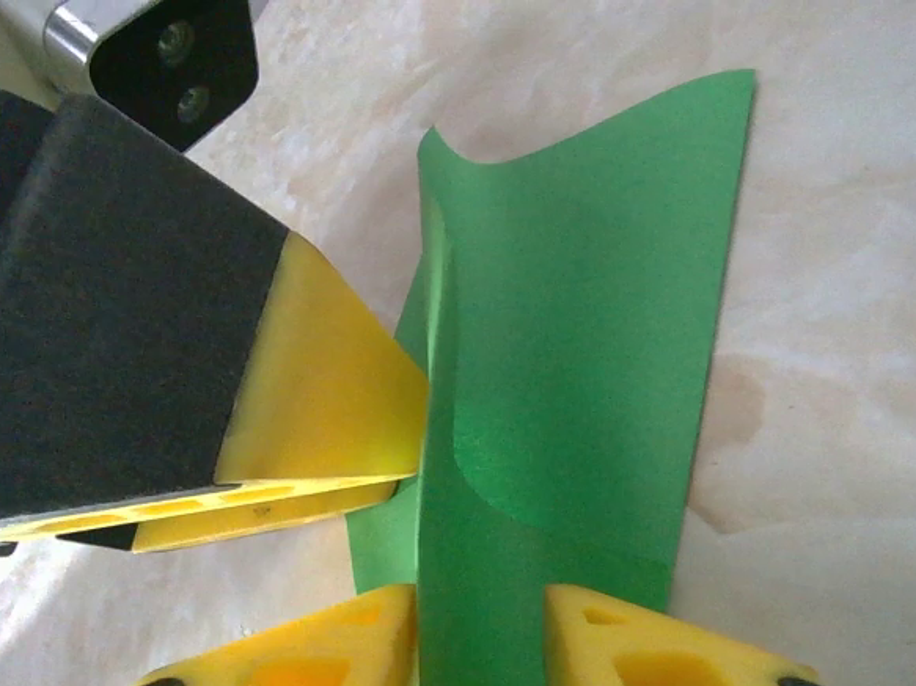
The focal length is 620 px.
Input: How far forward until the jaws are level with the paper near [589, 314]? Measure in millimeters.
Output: 54 mm
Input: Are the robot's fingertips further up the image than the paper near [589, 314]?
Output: no
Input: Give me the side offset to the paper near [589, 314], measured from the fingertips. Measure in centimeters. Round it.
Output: 2 cm right
